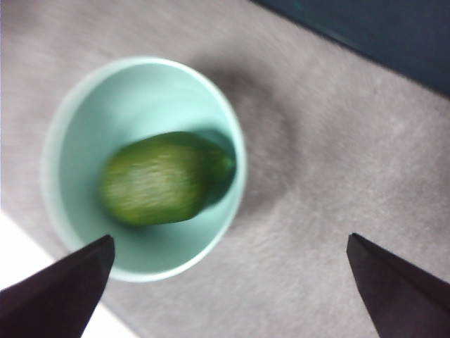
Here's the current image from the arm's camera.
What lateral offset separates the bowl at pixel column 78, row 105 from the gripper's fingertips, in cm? Left by 8.8 cm.
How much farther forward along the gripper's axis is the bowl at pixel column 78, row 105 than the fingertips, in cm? 7.9 cm.
